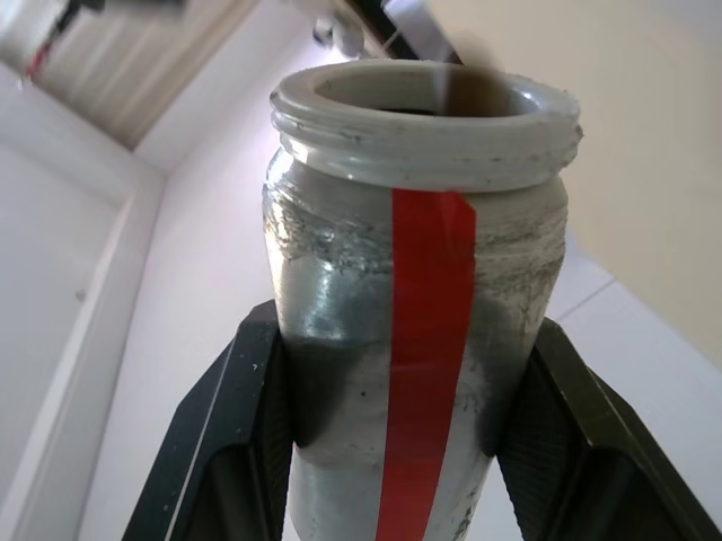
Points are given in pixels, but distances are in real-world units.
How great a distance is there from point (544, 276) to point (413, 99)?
3.6 cm

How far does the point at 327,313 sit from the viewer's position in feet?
0.201

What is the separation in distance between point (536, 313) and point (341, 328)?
0.092 feet

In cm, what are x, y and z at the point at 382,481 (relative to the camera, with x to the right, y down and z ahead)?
(0.4, 3.6, 7.5)

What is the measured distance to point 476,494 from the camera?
0.288ft

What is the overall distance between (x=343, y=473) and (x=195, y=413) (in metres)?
0.029

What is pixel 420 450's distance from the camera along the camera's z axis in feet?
0.232

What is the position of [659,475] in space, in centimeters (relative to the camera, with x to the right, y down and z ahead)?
(3.9, 2.7, 5.8)

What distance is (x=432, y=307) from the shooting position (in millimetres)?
57

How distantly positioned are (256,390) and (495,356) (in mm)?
34

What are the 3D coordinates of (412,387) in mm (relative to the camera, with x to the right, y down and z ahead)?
(7, 16, 63)

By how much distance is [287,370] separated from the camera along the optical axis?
2.86 inches

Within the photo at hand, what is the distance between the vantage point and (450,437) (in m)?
0.070

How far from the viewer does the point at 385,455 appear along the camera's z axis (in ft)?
0.235

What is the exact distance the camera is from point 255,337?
72 millimetres

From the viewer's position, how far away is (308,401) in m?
0.071
